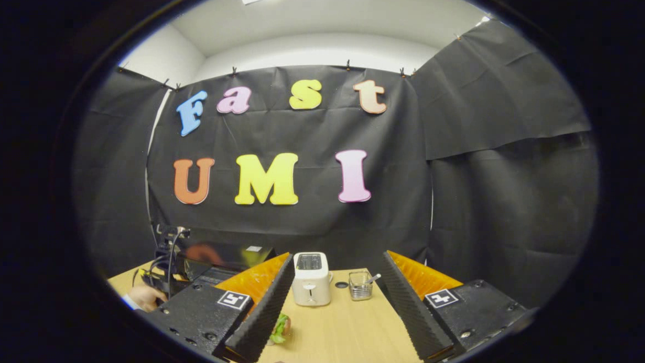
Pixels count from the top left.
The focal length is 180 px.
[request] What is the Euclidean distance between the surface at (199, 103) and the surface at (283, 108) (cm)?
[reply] 66 cm.
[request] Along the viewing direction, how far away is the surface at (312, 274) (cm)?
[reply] 48 cm.
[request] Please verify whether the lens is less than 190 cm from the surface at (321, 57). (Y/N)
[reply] Y.
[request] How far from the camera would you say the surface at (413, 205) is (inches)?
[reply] 34 in.
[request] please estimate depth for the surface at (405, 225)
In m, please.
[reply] 0.87 m.
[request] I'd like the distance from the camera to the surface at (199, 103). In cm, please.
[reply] 90 cm.
